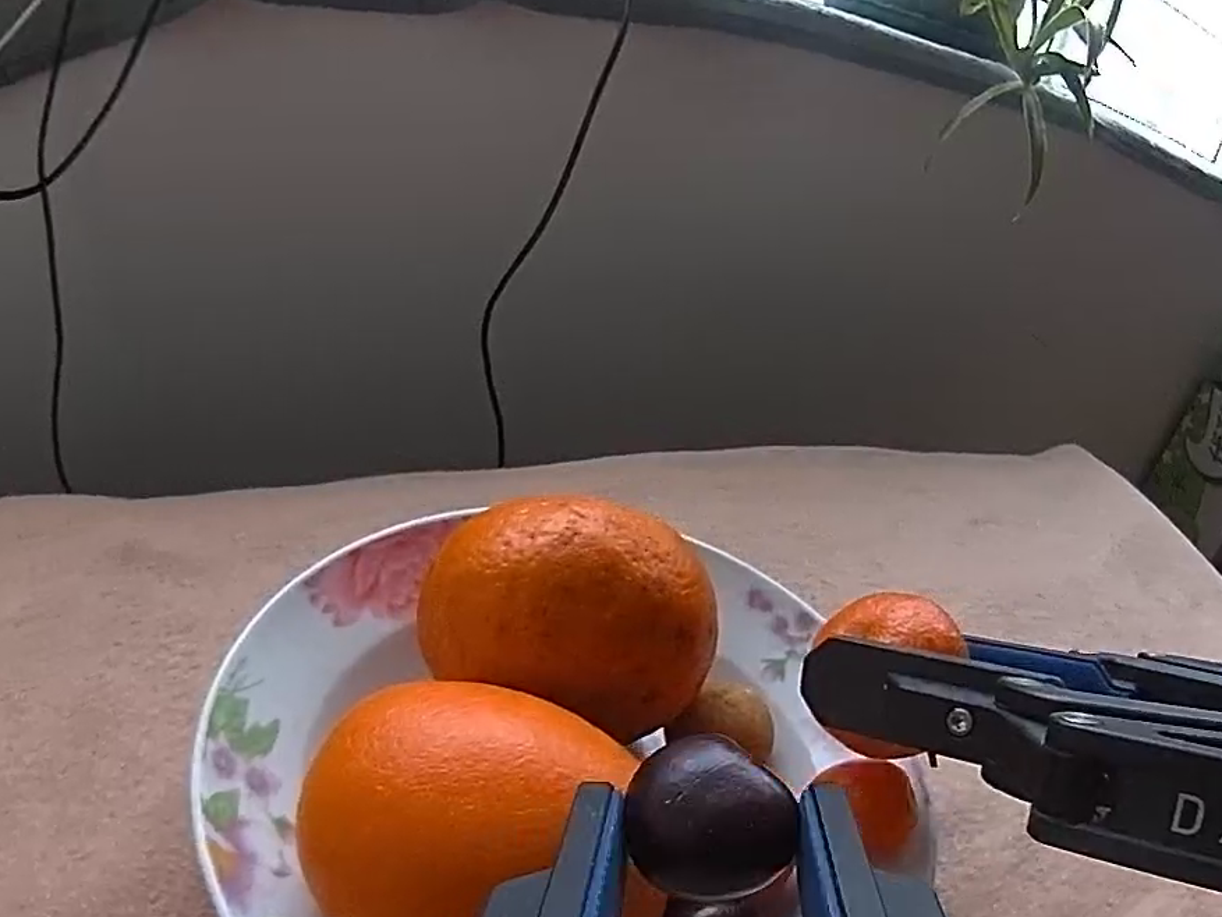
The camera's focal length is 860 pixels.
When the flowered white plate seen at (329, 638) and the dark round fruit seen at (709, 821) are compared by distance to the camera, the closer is the dark round fruit.
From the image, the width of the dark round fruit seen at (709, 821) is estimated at 2.5 centimetres.
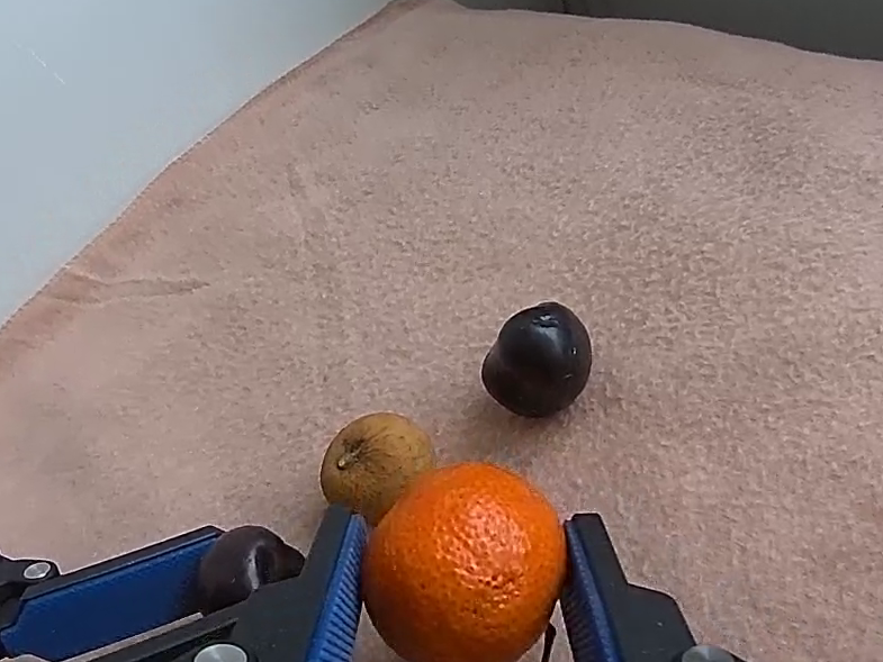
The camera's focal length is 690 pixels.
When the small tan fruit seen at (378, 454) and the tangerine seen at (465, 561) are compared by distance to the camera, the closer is the tangerine.
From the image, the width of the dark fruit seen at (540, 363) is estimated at 2.3 centimetres.
